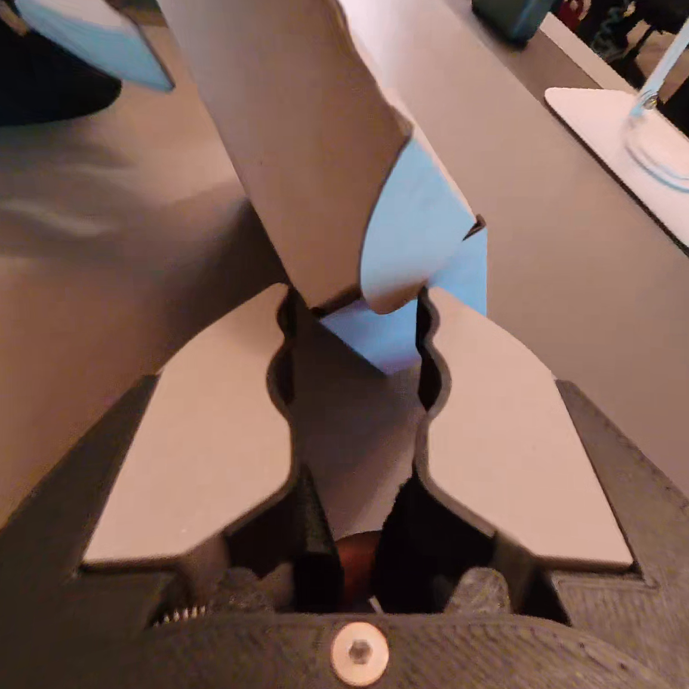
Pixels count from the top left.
Is the grey table at pixel (x=593, y=308) farther from the camera than the sign stand at pixel (x=655, y=172)?
A: Yes B: No
B
If I drew a straight line from the sign stand at pixel (x=655, y=172) to the grey table at pixel (x=593, y=308), how long would it be?
A: 215 mm B: 442 mm C: 104 mm
A
In three-dimensional space, how far apart are pixel (x=535, y=375) and pixel (x=556, y=148)?
A: 113 mm B: 388 mm C: 210 mm D: 61 mm
B
Pixel (x=147, y=484): less than 160 mm from camera?
A: Yes B: No
A
From the camera, how far is pixel (x=213, y=131)?
A: 69 mm B: 140 mm C: 579 mm D: 285 mm
D
Of pixel (x=556, y=148) and pixel (x=535, y=375), which sits deeper in the scene?
A: pixel (x=556, y=148) B: pixel (x=535, y=375)
A
